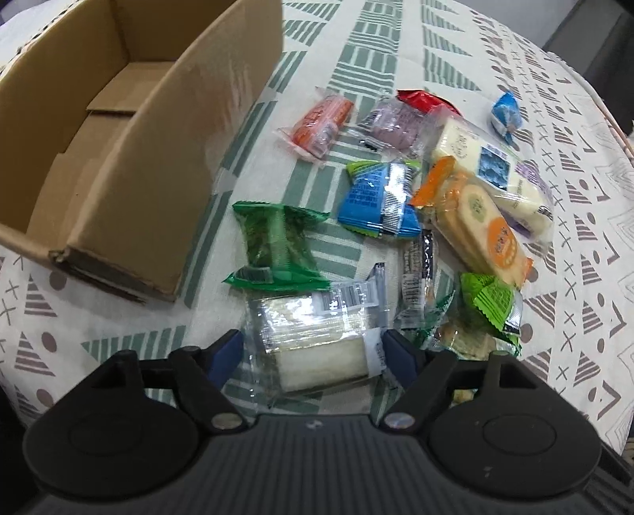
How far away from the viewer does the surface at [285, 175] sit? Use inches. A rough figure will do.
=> It's 7 inches away.
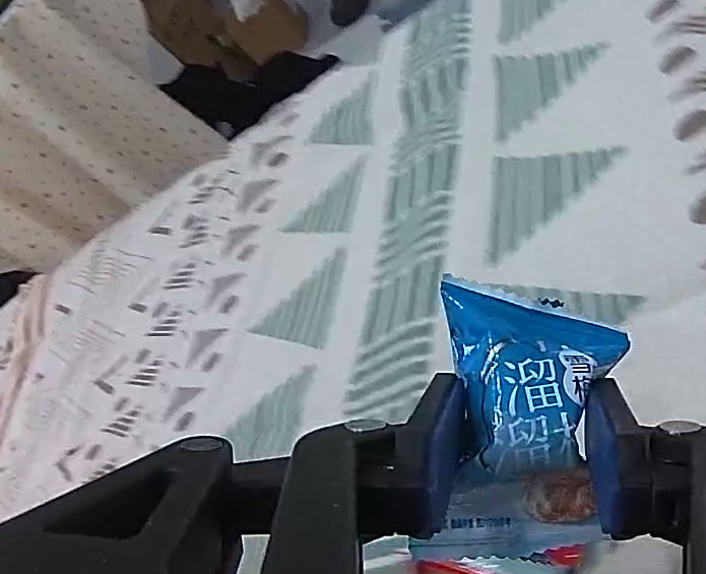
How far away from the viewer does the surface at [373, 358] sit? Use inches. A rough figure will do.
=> It's 14 inches away.
